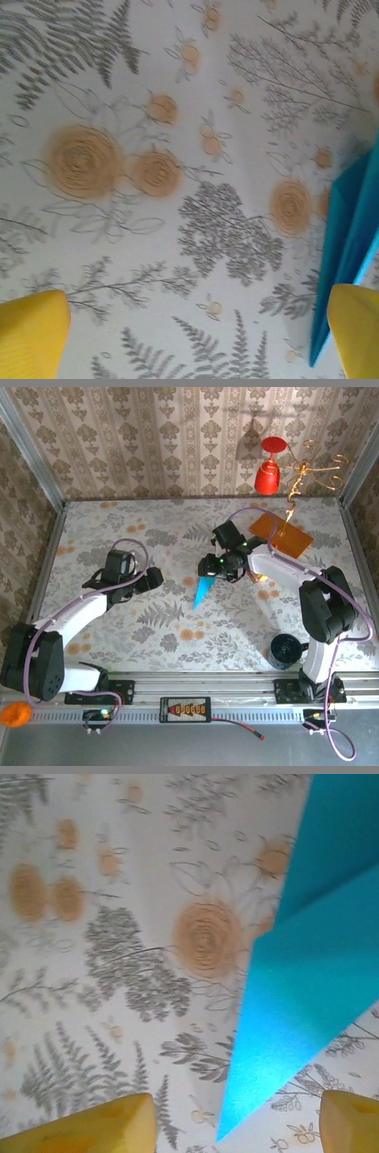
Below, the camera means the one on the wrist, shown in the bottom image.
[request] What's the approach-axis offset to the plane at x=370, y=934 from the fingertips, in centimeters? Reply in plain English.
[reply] The fingertips would come level with the plane at x=370, y=934 after a forward move of 5.3 centimeters.
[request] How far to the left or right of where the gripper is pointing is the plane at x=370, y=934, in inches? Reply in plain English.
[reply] Lining my fingers up with the plane at x=370, y=934 takes a sideways move of 1.9 inches to the right.
